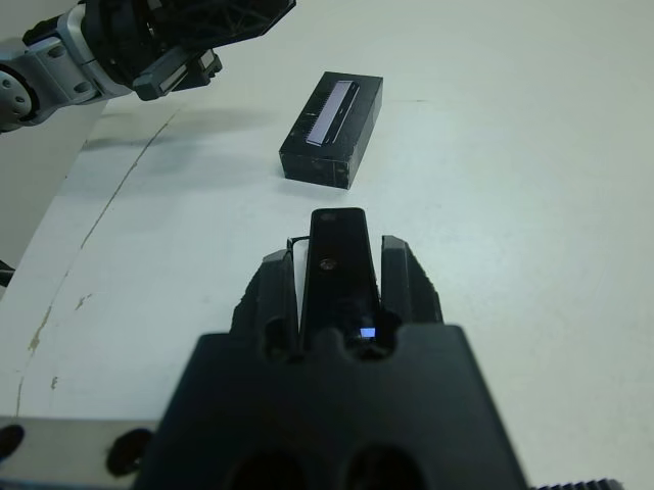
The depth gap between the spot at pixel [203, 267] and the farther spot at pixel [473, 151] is 4 cm.
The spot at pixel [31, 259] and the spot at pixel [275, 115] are 23 cm apart.
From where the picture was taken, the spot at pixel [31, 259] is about 22 cm away.
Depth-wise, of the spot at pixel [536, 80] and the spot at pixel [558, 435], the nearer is the spot at pixel [558, 435].
